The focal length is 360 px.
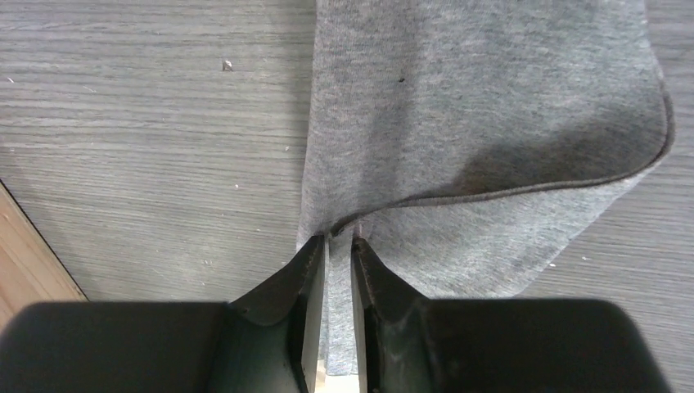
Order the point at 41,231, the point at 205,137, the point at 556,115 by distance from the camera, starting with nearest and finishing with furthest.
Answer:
the point at 556,115
the point at 205,137
the point at 41,231

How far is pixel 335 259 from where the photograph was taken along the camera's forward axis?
159 mm

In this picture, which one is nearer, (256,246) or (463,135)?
(463,135)

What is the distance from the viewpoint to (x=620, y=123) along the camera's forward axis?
0.343 feet

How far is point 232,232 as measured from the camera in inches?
6.79

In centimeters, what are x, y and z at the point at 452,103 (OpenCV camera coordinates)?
(3.5, -3.1, 11.3)

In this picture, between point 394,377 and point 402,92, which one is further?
point 402,92

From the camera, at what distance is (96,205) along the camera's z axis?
18.0cm

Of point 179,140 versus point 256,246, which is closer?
point 179,140

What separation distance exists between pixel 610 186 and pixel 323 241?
4.05 inches

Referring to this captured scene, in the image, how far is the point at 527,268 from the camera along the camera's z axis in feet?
0.48

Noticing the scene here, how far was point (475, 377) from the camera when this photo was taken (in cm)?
3.0

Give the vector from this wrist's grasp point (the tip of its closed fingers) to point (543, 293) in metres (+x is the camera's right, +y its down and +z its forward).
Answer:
(0.094, 0.024, 0.009)

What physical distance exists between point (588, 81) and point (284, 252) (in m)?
0.14

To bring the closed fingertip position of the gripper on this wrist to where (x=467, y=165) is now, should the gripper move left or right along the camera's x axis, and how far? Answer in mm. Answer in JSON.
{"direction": "right", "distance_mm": 48}

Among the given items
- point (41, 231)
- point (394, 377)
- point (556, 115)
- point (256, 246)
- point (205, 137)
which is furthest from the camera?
point (41, 231)

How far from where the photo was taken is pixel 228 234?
17.4 centimetres

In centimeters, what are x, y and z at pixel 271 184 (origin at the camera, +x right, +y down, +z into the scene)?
(-3.0, -0.7, 14.8)

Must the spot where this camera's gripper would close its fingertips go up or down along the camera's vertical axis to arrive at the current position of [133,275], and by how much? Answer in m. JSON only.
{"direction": "down", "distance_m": 0.028}

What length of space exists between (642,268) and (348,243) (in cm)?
11.8

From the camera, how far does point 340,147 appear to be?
12.9 cm

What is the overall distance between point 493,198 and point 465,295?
58mm

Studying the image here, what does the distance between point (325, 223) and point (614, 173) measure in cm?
10.4

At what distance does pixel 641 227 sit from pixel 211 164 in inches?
6.53

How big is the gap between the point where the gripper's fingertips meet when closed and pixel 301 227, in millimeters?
17

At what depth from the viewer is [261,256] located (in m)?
0.18

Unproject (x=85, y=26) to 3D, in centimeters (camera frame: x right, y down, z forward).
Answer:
(-8.7, -5.9, 11.9)
